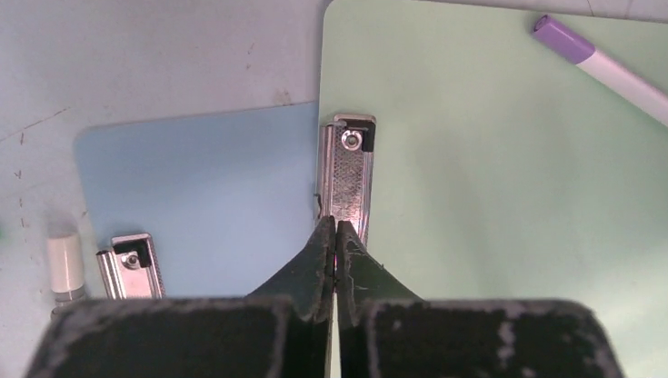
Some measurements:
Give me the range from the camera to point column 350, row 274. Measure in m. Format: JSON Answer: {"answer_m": 0.091}
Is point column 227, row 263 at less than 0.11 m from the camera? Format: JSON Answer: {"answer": false}
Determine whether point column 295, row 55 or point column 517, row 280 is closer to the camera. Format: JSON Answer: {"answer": "point column 295, row 55"}
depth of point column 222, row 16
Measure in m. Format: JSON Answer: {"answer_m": 0.197}
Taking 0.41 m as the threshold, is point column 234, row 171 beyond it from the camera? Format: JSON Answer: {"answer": false}
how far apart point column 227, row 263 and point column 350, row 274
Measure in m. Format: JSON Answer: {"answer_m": 0.149}
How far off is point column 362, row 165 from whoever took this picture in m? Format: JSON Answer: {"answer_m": 0.208}
